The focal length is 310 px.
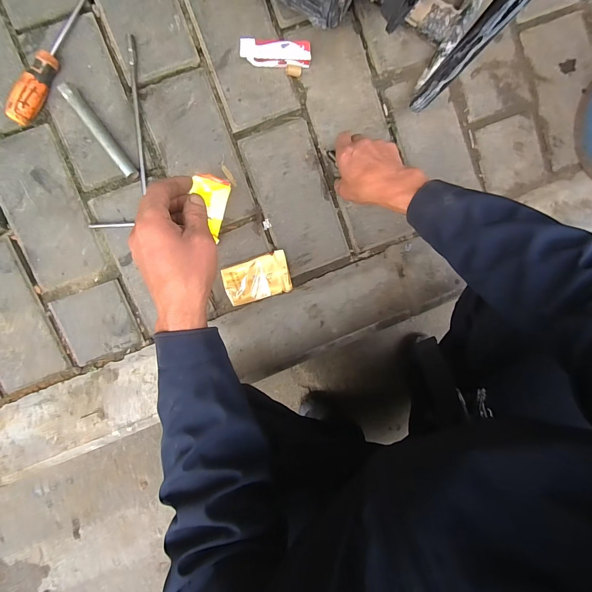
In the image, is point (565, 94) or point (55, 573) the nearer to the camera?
point (565, 94)

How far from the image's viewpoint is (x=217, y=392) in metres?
0.300

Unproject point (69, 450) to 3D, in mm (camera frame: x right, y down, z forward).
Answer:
(-406, 277, 556)

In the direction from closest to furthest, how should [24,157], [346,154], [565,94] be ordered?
[346,154] < [24,157] < [565,94]

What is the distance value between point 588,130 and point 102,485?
1235 millimetres

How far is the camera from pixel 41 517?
762 mm

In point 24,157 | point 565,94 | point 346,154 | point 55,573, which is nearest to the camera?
point 346,154

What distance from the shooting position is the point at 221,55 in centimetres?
48.6

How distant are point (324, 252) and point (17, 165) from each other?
19.66 inches

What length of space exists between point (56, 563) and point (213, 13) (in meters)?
1.239

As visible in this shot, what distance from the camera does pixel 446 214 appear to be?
34.2 cm

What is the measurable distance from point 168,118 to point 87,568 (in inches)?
41.79

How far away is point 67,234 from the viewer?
1.641ft

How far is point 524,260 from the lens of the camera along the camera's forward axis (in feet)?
0.967

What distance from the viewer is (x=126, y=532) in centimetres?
79.2

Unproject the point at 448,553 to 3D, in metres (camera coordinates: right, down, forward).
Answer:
(0.091, 0.155, 0.187)

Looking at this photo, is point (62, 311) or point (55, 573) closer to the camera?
point (62, 311)

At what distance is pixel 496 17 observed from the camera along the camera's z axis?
0.282 meters

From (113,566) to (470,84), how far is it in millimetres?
1331

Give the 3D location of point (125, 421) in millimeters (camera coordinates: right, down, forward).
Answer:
(-303, 223, 553)

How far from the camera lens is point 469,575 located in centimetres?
17.9

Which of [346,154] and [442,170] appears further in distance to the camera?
[442,170]

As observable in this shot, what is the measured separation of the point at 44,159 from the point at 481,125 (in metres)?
0.712
